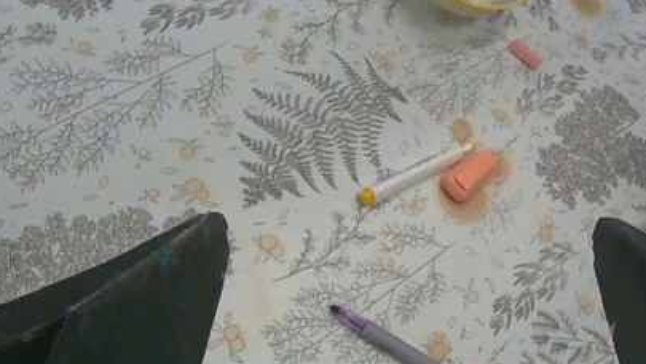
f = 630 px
If you nudge a selection box from the purple pen near [372, 332] to the small pink cap near [528, 55] on this image using arrow keys, do you press left or right? right
Once the picture is given a quarter turn to the left, is the purple pen near [372, 332] positioned higher or lower than the small pink cap near [528, 55]? lower
